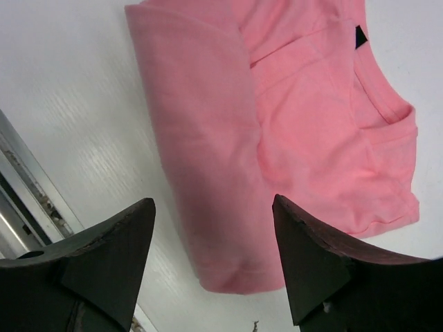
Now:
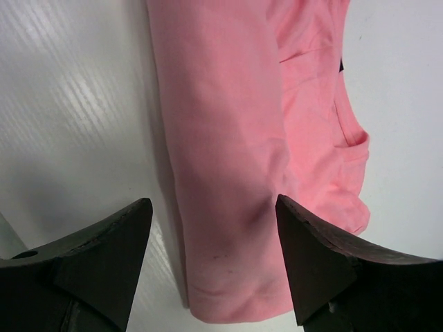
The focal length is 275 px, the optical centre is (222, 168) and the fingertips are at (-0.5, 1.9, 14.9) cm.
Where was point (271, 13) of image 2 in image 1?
[254, 11]
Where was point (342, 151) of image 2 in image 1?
[371, 131]
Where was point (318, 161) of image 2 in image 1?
[337, 146]
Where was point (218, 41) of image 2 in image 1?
[171, 60]
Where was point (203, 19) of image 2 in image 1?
[156, 45]
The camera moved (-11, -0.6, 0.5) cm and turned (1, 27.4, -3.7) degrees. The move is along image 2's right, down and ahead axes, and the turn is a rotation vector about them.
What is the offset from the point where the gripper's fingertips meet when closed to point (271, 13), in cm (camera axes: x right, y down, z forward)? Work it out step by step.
Match in image 1: (254, 11)
Lens distortion: small
Without the rotation = (254, 11) rotated by (-1, -27.4, 3.7) degrees = (129, 7)
Shift in x = 129 - 271 = -142 px
Pixels from centre = 129 - 222 = -93 px
Depth = (focal length · move right - pixels from centre · move ahead) / shift = (275 · (-11) - (-93) · 0.5) / (-142) = (-3025 - (-46.5)) / (-142) = -2978.5 / (-142) = 21.0 cm
Right of the camera = (x - centre x) · depth / focal length = (271 - 222) · 21.0 / 275 = 3.7 cm
Down from the camera = (y - centre y) · depth / focal length = (13 - 168) · 21.0 / 275 = -11.8 cm
Offset = (right, down, depth) - fingertips = (3.7, -11.8, 21.0) - (-0.5, 1.9, 14.9) = (4.2, -13.7, 6.1) cm
Is that point where the fingertips would close? no
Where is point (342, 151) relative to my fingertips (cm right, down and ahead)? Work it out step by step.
Match in image 1: (371, 131)
Lens distortion: small
Without the rotation = (371, 131) rotated by (-1, -27.4, 3.7) degrees = (229, 145)
Shift in x = 229 - 342 = -113 px
Pixels from centre = 229 - 222 = 7 px
Depth = (focal length · move right - pixels from centre · move ahead) / shift = (275 · (-11) - 7 · 0.5) / (-113) = (-3025 - 3.5) / (-113) = -3028.5 / (-113) = 26.8 cm
Right of the camera = (x - centre x) · depth / focal length = (342 - 222) · 26.8 / 275 = 11.7 cm
Down from the camera = (y - centre y) · depth / focal length = (151 - 168) · 26.8 / 275 = -1.7 cm
Offset = (right, down, depth) - fingertips = (11.7, -1.7, 26.8) - (-0.5, 1.9, 14.9) = (12.2, -3.6, 11.9) cm
Is that point where the fingertips would close? no
